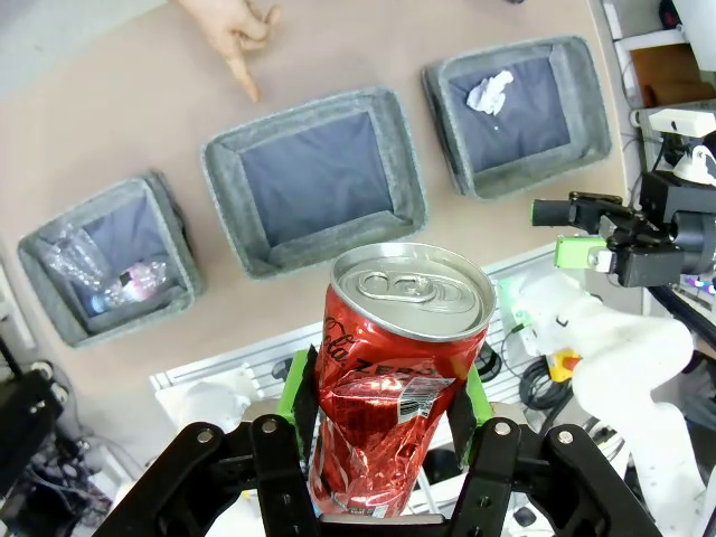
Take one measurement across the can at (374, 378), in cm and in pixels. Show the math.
True size: about 4.7 cm
Opposite edges: (316, 370), (461, 391)
Size in the image = sqrt((461 - 316)^2 + (391 - 370)^2) = 147 px
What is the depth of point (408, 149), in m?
0.55
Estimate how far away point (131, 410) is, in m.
1.68
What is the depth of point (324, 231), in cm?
63.8
